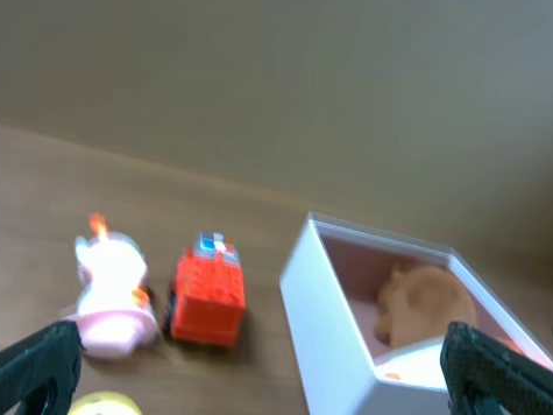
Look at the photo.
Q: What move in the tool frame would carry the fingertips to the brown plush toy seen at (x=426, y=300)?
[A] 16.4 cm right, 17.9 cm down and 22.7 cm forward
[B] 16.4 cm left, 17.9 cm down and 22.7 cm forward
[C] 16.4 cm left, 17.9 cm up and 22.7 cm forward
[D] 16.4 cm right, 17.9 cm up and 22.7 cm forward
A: A
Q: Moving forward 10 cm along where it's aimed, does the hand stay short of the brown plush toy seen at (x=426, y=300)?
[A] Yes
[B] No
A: A
